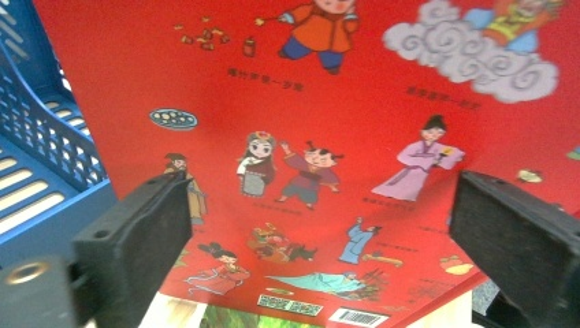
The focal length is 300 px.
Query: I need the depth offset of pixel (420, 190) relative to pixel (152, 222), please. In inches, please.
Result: 1.6
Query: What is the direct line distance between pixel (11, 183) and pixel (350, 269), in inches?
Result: 12.4
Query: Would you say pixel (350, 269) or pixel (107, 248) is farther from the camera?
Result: pixel (350, 269)
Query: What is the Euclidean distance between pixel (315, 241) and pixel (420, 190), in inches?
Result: 2.2
